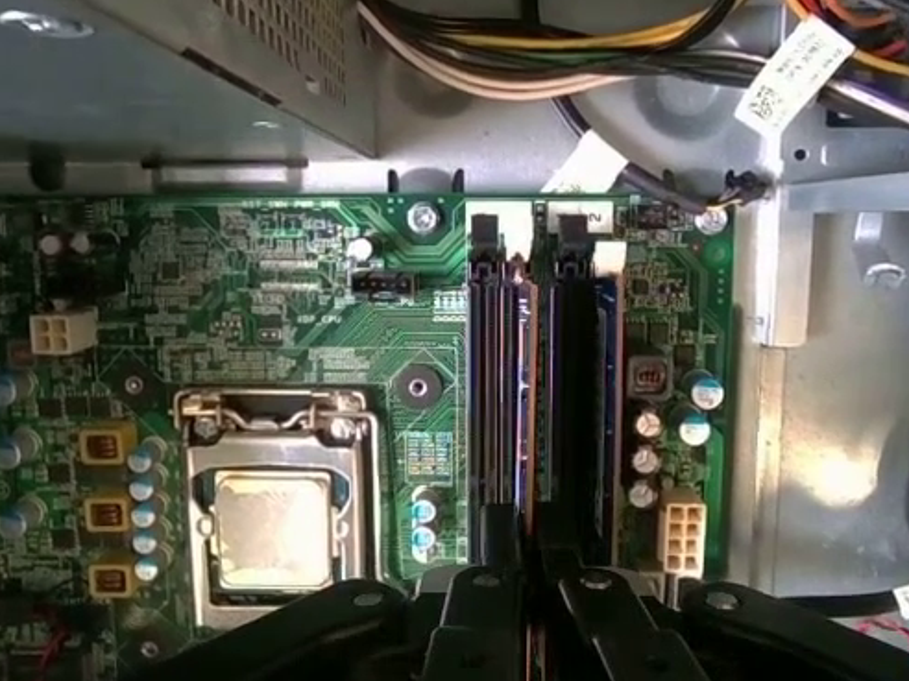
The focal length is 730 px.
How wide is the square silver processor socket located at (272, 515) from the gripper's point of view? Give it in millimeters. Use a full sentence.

The span of the square silver processor socket located at (272, 515) from edge to edge is 31 millimeters.

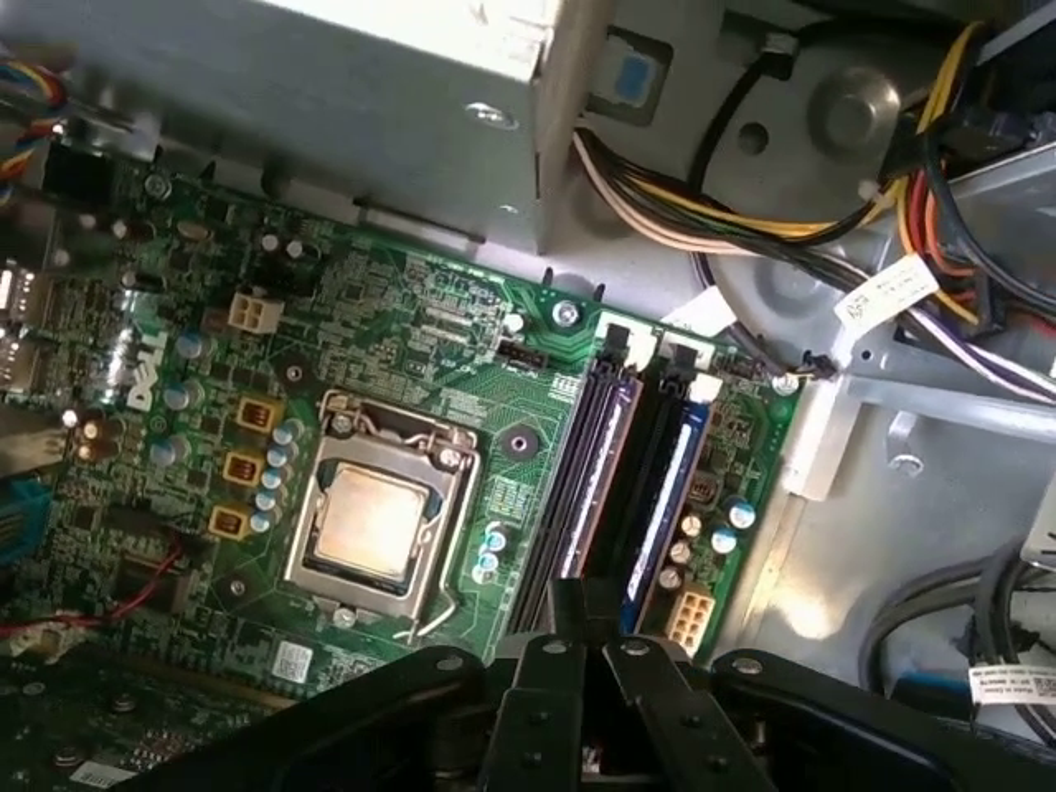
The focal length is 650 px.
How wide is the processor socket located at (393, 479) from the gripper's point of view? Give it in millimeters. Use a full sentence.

The span of the processor socket located at (393, 479) from edge to edge is 50 millimeters.

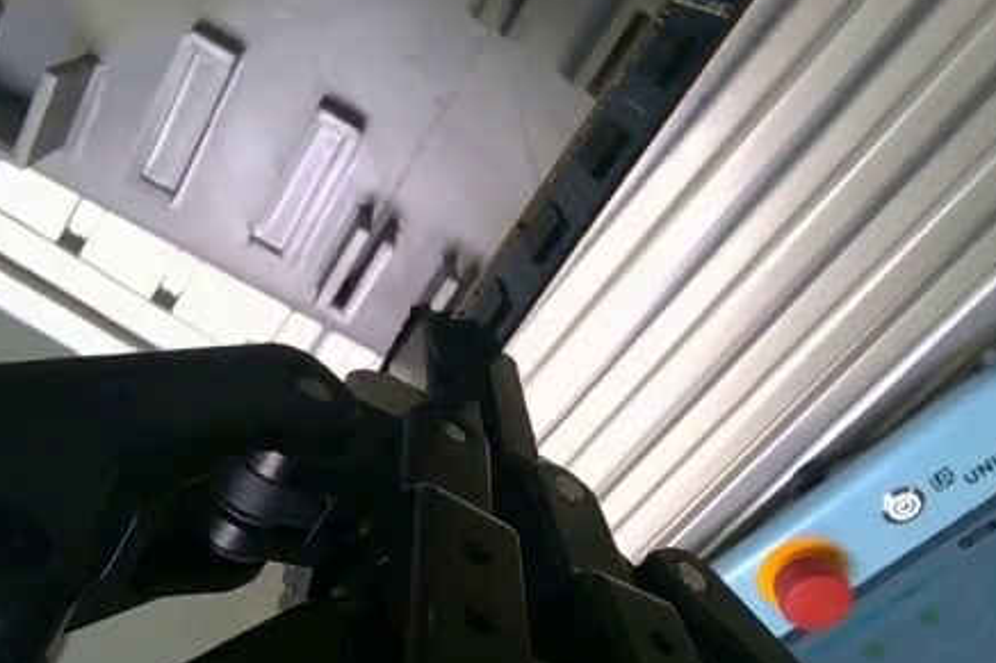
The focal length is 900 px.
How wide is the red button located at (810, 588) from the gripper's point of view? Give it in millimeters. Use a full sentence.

The span of the red button located at (810, 588) from edge to edge is 27 millimeters.

